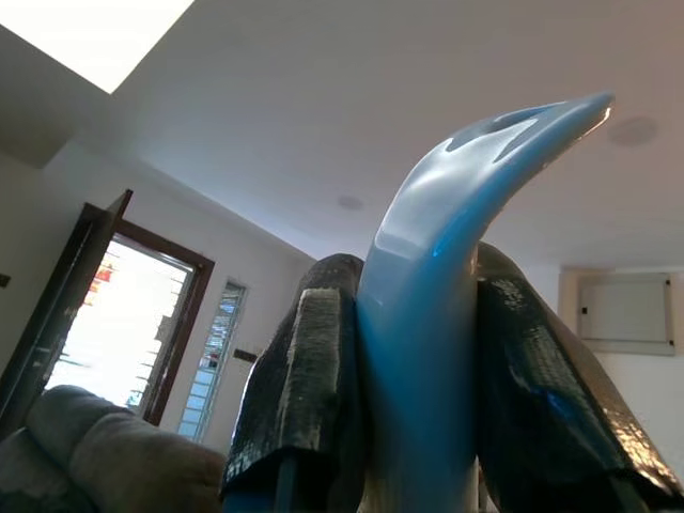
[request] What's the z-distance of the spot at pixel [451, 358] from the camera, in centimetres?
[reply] 6.5 centimetres.
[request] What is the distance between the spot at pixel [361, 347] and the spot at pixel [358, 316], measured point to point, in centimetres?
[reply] 0.5 centimetres.
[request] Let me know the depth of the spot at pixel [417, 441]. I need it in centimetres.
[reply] 6.6 centimetres.
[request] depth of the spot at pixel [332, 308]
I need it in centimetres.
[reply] 7.1 centimetres.
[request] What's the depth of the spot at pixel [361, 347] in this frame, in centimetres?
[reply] 6.8 centimetres.
